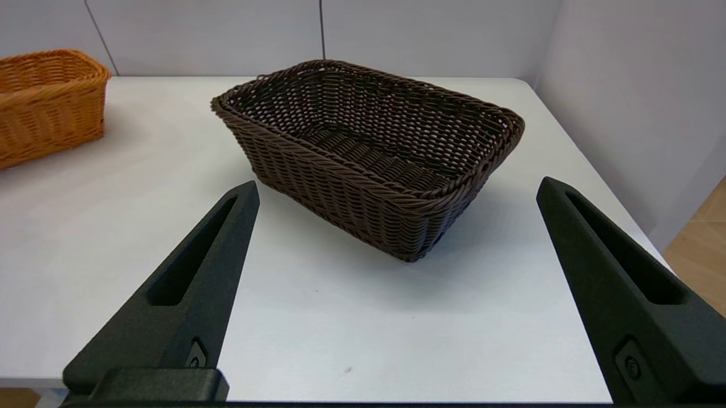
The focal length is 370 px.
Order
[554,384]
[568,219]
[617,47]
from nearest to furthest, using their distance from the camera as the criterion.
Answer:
[568,219] → [554,384] → [617,47]

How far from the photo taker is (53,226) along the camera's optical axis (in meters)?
0.392

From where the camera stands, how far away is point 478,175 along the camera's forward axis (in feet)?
0.995

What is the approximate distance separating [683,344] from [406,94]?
1.313ft

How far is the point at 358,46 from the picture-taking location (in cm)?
66.5

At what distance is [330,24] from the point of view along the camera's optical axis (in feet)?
2.106

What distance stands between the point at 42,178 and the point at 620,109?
735mm

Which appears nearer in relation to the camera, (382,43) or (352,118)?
(352,118)

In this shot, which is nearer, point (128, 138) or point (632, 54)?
point (632, 54)

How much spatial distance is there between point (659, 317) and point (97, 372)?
0.339 ft

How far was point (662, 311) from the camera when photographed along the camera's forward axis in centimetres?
7.2

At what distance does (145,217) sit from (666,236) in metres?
0.564

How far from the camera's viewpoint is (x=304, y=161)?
32.4cm

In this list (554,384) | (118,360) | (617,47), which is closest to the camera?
(118,360)

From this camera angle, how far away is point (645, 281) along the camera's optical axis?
0.273ft

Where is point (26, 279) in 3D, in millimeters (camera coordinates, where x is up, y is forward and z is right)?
(-67, 335, -310)

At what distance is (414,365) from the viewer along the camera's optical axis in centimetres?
26.8

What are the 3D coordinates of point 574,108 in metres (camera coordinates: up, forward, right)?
(0.152, 0.561, 0.325)

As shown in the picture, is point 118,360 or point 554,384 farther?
point 554,384

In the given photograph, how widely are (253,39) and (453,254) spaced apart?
549mm

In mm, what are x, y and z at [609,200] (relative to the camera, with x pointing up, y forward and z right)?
(7, 413, 279)

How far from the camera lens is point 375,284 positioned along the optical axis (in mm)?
327

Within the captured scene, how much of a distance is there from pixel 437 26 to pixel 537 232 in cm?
43.5
